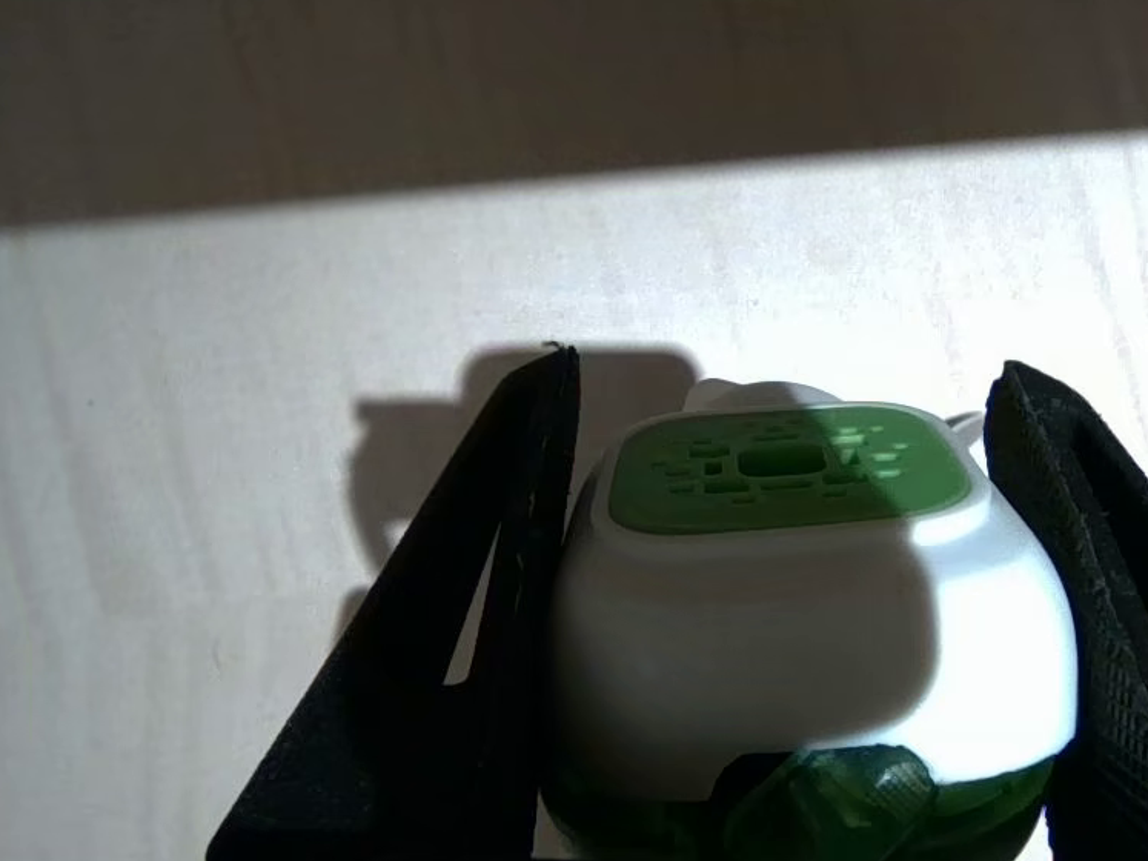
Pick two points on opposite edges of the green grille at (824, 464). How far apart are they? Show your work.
True size: about 3.1 cm
Edge pixels: (611, 482), (954, 454)
Size in pixels = sqrt((954 - 611)^2 + (482 - 454)^2) = 344 px
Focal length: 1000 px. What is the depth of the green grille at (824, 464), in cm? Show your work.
Depth = focal length * true size / size in pixels = 1000 * 3.1 / 344 = 9.0 cm
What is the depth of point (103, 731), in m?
0.198
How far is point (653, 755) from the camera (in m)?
0.075
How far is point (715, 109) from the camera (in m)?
0.220
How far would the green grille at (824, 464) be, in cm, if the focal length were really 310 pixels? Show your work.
Depth = focal length * true size / size in pixels = 310 * 3.1 / 344 = 2.8 cm
